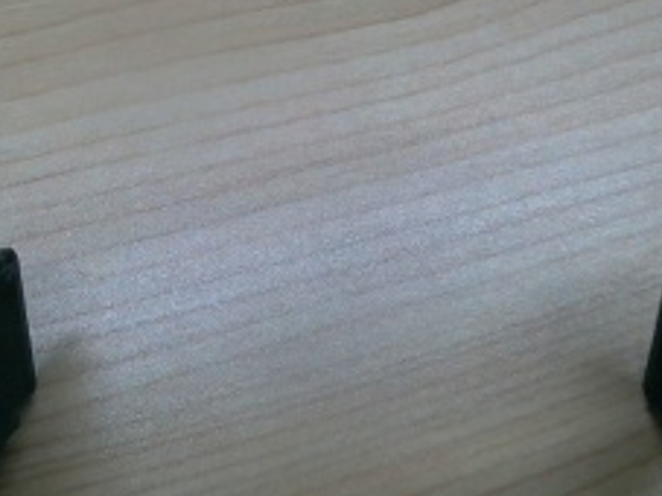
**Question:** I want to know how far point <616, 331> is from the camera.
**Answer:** 105 mm

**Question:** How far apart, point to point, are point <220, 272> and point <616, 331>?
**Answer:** 64 mm

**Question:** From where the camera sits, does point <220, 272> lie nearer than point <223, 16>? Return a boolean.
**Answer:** true

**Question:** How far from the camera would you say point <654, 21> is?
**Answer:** 135 mm

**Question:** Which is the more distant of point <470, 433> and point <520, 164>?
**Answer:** point <520, 164>

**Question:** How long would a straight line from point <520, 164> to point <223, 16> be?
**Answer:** 65 mm

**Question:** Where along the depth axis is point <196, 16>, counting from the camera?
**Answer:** 126 mm

